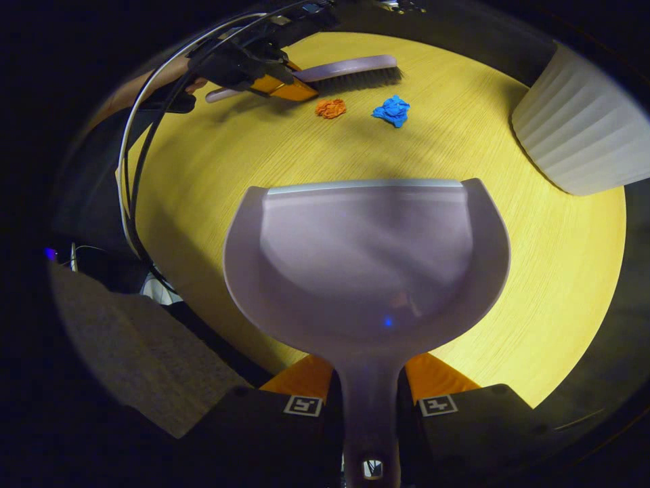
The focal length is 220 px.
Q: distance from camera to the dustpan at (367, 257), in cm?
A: The dustpan at (367, 257) sits about 17.9 cm away.
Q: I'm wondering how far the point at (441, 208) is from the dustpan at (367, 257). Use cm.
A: 8.3 cm or so.
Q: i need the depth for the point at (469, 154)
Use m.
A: Estimated at 0.197 m.
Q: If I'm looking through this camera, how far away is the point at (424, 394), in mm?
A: It's about 67 mm away.
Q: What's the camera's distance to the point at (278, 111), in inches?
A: Depth: 10.3 in.
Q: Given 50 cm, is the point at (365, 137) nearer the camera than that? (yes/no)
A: Yes
